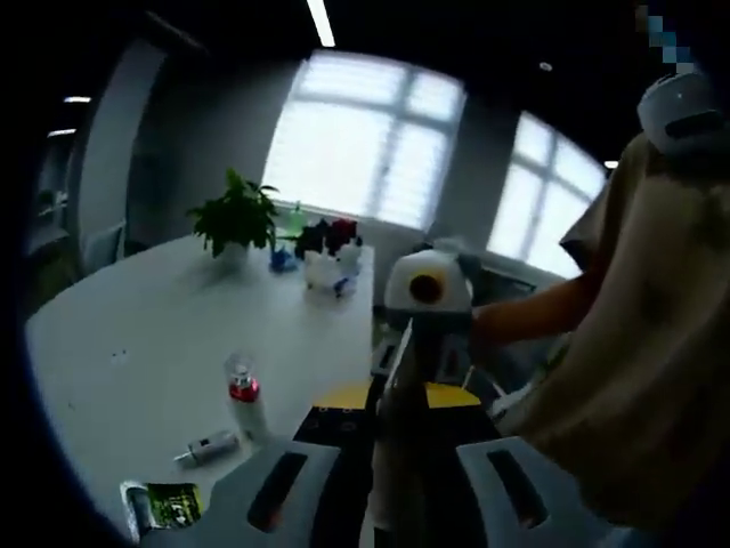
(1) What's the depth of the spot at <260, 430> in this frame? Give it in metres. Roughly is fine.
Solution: Around 0.3 m
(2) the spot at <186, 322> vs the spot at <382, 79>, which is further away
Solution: The spot at <382, 79>
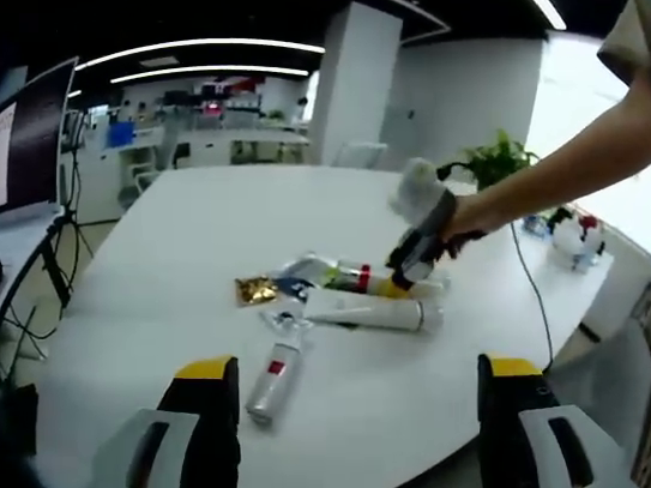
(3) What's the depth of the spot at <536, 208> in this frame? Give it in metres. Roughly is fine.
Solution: Around 0.2 m
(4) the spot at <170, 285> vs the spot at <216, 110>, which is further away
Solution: The spot at <216, 110>
